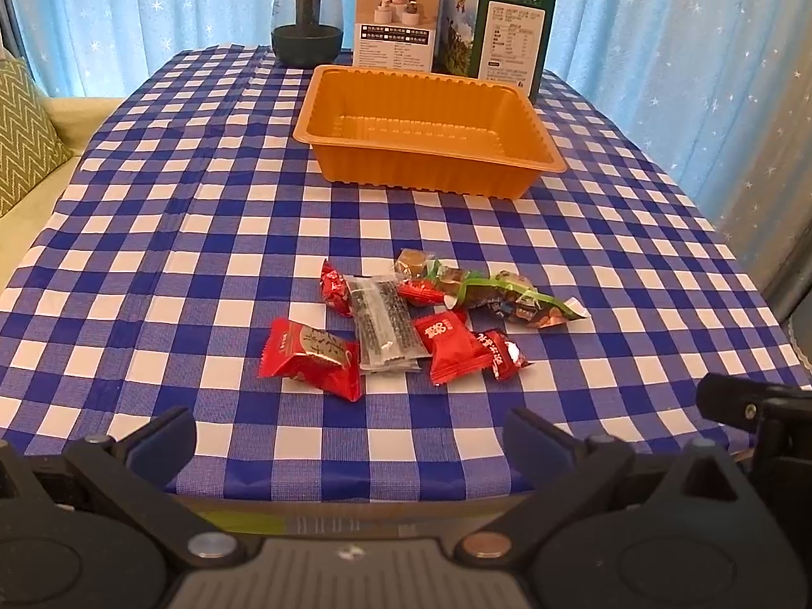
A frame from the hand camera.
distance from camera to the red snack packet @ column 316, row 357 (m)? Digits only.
0.293
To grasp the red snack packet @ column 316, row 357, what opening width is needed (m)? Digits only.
0.036
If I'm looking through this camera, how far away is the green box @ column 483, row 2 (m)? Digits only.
0.564
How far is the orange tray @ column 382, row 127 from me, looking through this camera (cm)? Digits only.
57.6
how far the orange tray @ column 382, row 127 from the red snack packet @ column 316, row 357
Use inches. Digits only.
15.2
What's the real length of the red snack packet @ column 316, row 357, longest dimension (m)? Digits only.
0.064
